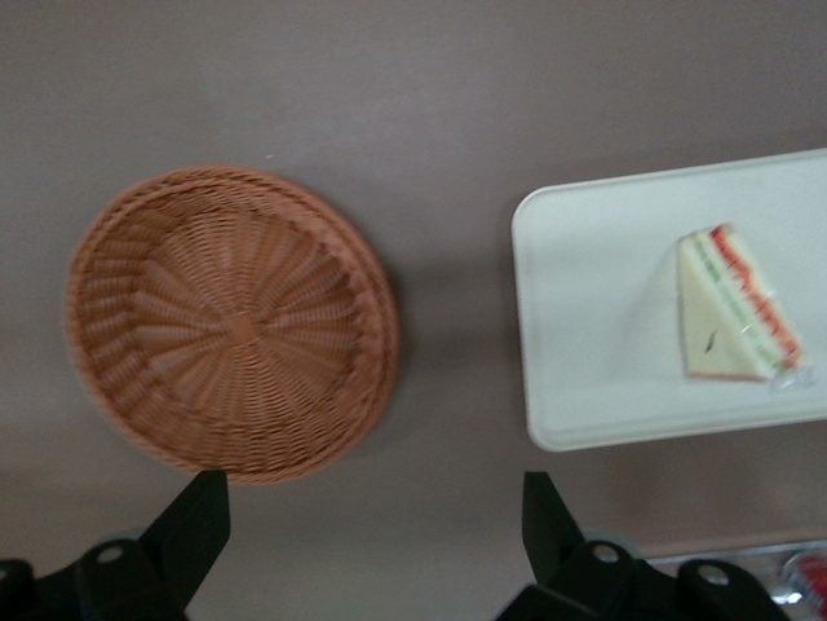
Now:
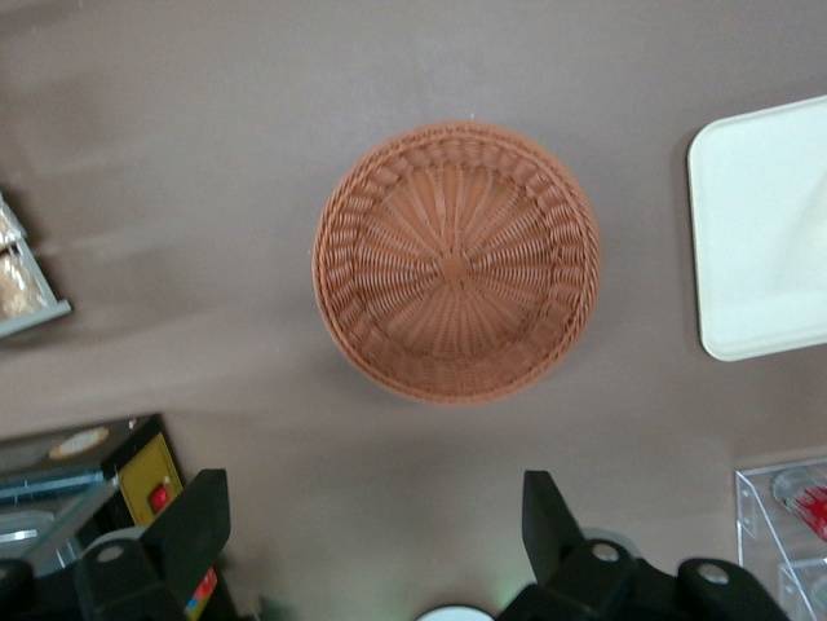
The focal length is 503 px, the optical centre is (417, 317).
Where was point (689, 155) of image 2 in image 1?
[513, 222]
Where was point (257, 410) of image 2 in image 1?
[30, 467]
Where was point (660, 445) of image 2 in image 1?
[487, 535]
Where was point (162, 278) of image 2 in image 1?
out of view
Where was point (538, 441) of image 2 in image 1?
[351, 522]
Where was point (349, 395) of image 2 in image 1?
[136, 457]
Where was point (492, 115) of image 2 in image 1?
[292, 158]
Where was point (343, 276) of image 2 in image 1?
[112, 328]
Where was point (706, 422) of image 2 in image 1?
hidden
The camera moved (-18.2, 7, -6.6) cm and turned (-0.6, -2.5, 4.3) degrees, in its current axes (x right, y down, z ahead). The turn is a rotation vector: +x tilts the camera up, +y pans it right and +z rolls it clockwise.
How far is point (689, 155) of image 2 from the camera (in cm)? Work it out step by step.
Same point in image 1: (513, 222)
Lens distortion: small
Without the rotation = (513, 222) rotated by (0.6, 2.5, -4.3) degrees = (528, 208)
Disparity in x = 528 - 689 = -161 px
Pixels from centre = 528 - 417 = 111 px
Depth = (focal length · move right - pixels from centre · move ahead) / disparity = (503 · (-18.2) - 111 · (-6.6)) / (-161) = (-9154.6 - (-732.6)) / (-161) = -8422 / (-161) = 52.3 cm
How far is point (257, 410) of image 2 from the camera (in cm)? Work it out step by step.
Same point in image 1: (30, 467)
Lens distortion: small
Without the rotation = (30, 467) rotated by (0.6, 2.5, -4.3) degrees = (77, 484)
Disparity in x = 77 - 257 = -180 px
Pixels from centre = 77 - 417 = -340 px
Depth = (focal length · move right - pixels from centre · move ahead) / disparity = (503 · (-18.2) - (-340) · (-6.6)) / (-180) = (-9154.6 - 2244) / (-180) = -11398.6 / (-180) = 63.3 cm
